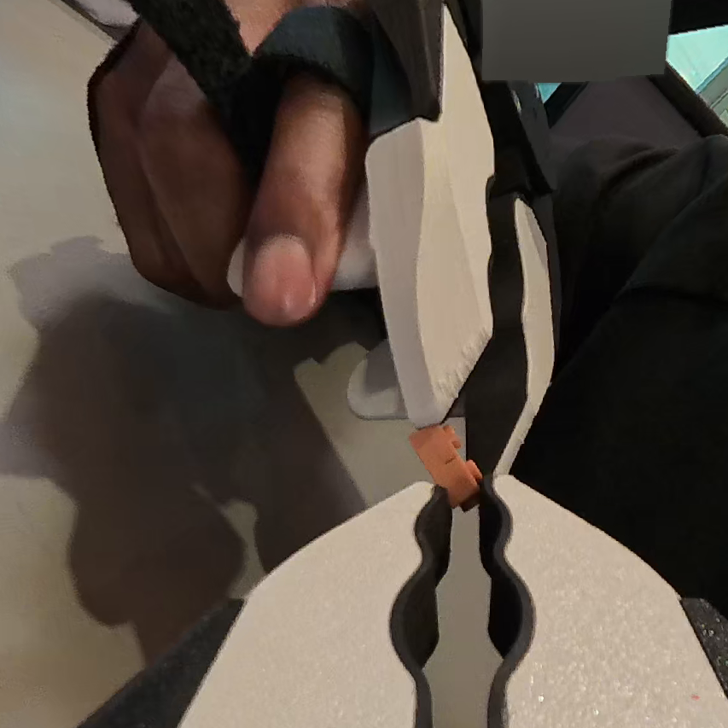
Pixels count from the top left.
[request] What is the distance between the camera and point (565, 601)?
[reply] I'd say 86 mm.
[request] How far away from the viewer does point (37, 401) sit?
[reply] The camera is 206 mm from point (37, 401).
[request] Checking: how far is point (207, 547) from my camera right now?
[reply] 203 mm or so.
